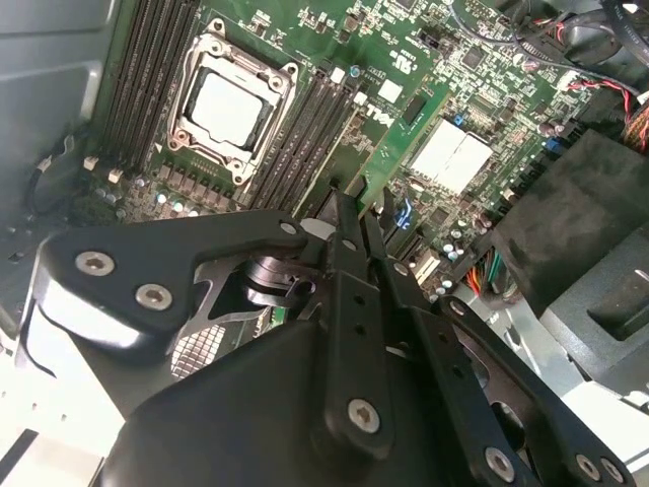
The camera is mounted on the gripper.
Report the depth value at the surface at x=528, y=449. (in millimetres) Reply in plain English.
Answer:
Looking through the camera, the surface at x=528, y=449 is about 90 millimetres away.
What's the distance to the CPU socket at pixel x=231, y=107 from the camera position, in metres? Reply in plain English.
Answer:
Seen from the camera, the CPU socket at pixel x=231, y=107 lies at a depth of 0.287 metres.
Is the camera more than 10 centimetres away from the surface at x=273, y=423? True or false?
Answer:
False
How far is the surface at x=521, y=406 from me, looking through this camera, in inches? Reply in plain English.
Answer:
The surface at x=521, y=406 sits 3.8 inches from the camera.
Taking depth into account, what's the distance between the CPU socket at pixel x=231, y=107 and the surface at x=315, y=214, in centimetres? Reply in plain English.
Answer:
The CPU socket at pixel x=231, y=107 and the surface at x=315, y=214 are 10.2 centimetres apart.
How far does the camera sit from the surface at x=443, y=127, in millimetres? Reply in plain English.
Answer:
The distance from the camera to the surface at x=443, y=127 is 281 millimetres.
